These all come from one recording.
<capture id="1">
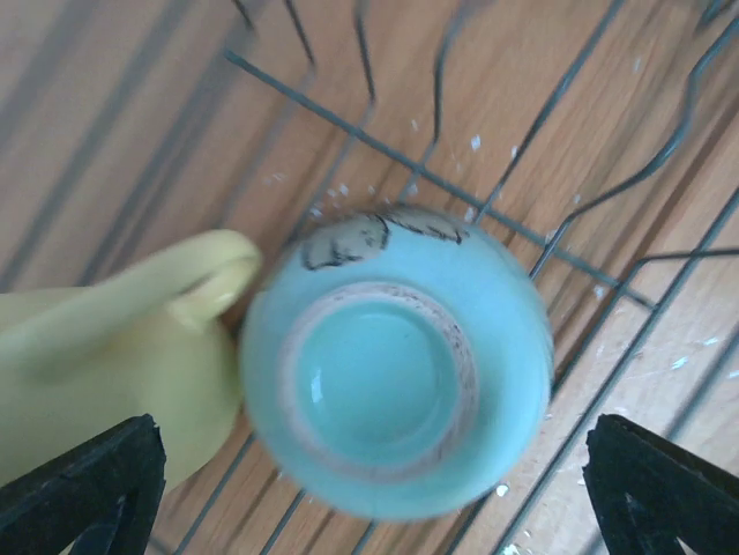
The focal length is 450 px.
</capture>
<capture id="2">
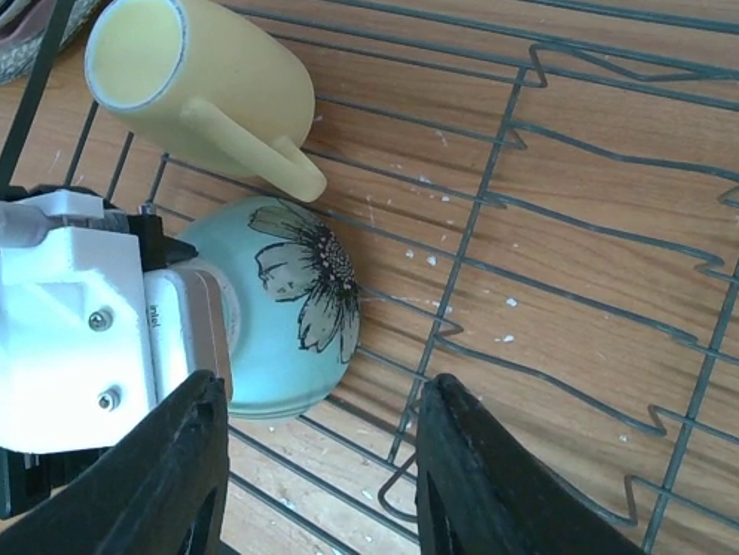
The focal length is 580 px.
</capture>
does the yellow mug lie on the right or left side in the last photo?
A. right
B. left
B

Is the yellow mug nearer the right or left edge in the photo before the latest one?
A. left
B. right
A

